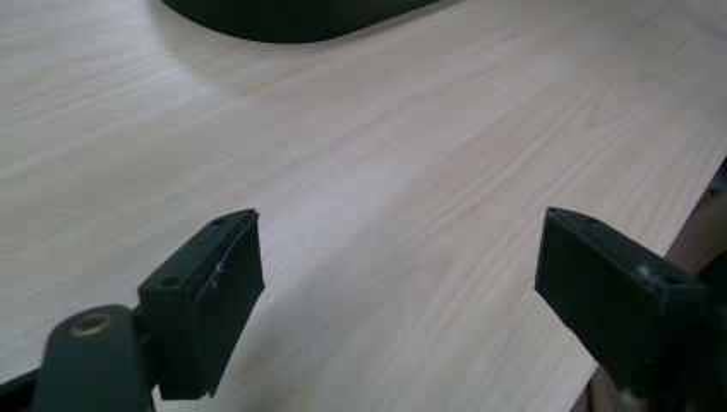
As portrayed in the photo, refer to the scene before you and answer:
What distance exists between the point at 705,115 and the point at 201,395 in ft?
1.123

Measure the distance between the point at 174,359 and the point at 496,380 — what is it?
11.4cm

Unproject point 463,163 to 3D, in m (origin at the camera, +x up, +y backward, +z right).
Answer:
(0.021, -0.185, 0.051)

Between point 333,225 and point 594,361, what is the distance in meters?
0.117

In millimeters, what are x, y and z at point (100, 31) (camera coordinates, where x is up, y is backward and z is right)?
(83, -176, -125)

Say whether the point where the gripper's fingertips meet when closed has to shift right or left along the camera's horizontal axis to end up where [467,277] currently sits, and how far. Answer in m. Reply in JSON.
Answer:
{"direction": "right", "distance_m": 0.033}

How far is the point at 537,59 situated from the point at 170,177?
0.767ft

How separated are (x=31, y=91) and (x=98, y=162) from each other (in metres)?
0.046

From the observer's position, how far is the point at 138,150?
15.1 cm

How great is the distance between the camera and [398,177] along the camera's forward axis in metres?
0.172

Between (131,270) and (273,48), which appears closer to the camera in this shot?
(131,270)

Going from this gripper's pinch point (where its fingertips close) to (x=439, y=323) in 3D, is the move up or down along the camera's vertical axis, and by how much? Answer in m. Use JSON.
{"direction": "down", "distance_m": 0.039}

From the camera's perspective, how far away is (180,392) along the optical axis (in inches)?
2.66

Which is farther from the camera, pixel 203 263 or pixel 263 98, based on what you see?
pixel 263 98

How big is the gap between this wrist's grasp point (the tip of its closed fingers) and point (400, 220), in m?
0.049

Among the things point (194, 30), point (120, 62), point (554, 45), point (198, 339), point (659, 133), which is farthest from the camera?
point (554, 45)

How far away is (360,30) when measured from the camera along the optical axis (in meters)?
0.220

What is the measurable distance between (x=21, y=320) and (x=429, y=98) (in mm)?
192

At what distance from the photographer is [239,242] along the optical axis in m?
0.084

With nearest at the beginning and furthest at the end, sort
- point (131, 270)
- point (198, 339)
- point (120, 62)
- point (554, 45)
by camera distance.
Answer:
point (198, 339)
point (131, 270)
point (120, 62)
point (554, 45)

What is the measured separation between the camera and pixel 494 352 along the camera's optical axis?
0.140 meters

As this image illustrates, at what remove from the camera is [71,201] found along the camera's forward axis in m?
0.135

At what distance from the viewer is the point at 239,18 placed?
18.5cm

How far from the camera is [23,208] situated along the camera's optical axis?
0.130 m

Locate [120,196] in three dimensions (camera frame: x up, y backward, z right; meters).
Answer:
(0.003, -0.140, -0.091)

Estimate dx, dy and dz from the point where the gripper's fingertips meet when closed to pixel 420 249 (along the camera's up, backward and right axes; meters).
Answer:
(-0.012, -0.044, 0.014)

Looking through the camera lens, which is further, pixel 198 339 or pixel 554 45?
pixel 554 45
